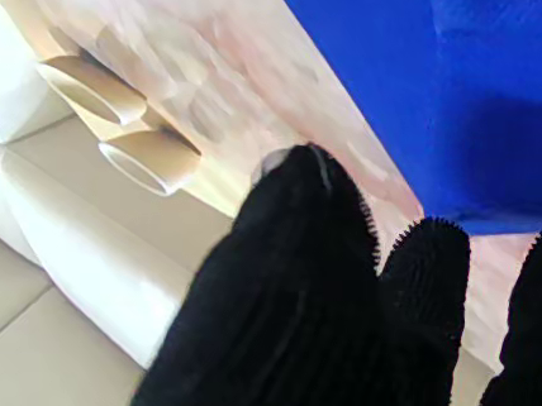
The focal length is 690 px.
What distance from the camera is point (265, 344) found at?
0.07 metres

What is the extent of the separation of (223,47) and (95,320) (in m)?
0.27

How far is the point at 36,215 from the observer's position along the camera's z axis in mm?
655

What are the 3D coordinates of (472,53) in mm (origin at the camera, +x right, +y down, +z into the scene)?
(49, -36, 162)

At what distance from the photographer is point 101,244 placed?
60.2 centimetres

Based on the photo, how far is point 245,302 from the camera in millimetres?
71

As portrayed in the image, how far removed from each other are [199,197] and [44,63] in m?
0.29

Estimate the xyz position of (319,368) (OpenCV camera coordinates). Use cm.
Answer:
(0.5, 1.6, 6.6)

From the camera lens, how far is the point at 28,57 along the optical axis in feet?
2.82

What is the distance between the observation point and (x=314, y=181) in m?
0.08

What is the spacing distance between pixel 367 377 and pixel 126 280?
0.52 m

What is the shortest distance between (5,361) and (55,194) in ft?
0.54

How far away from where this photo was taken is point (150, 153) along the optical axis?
2.239 feet

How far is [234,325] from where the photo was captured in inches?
2.73

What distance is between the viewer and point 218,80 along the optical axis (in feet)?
1.58

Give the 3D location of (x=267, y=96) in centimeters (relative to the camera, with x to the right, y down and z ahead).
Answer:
(0.1, -6.1, 41.5)
